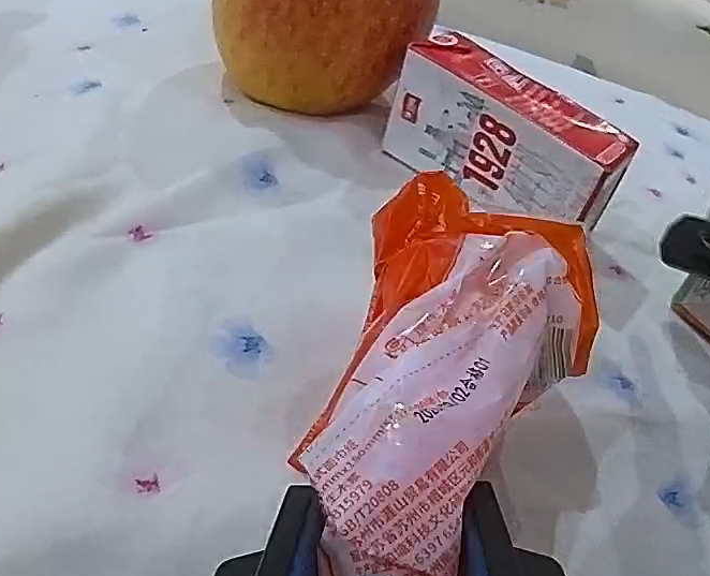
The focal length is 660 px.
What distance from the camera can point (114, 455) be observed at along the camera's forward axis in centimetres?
13.6

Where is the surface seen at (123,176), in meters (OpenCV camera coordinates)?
(-0.075, -0.037, 0.206)

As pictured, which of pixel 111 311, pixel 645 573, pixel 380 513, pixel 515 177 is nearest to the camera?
pixel 380 513

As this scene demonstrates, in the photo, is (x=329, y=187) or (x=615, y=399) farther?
(x=329, y=187)

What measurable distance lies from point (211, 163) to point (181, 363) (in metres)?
0.087

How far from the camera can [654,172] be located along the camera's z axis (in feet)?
0.977

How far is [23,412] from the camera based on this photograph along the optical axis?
13.8cm

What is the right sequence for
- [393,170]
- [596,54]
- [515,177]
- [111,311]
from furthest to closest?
[596,54]
[393,170]
[515,177]
[111,311]

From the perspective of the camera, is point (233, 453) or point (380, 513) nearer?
point (380, 513)

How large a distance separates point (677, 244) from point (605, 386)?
2.13 inches

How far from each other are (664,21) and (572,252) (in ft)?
2.763

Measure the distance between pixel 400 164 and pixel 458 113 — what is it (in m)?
0.034

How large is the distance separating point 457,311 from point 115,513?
3.21 inches

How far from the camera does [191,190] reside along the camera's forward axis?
207 millimetres

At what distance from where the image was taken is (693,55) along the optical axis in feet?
2.608

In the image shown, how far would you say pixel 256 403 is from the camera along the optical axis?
0.154m

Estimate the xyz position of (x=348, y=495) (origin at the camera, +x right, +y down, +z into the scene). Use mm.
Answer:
(-1, 34, 107)

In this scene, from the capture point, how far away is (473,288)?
0.432ft

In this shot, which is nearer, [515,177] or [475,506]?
[475,506]

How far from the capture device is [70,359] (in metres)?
0.151

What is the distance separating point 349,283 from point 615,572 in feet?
0.352

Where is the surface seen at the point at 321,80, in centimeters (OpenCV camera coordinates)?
(-1.3, -7.7, 23.8)

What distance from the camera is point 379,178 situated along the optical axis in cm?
23.6
